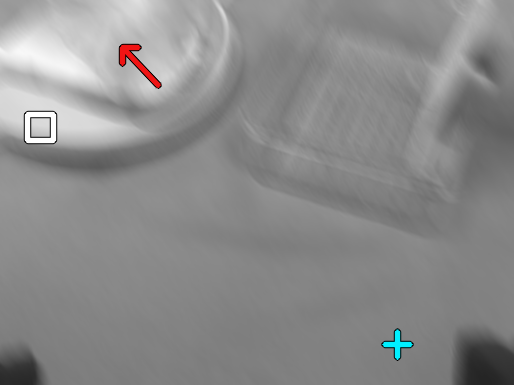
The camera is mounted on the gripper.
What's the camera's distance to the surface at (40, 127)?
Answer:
The surface at (40, 127) has a depth from the camera of 0.482 m.
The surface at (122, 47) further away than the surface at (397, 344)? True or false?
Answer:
True.
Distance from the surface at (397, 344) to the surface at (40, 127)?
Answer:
The straight-line distance between the surface at (40, 127) and the surface at (397, 344) is 0.267 m.
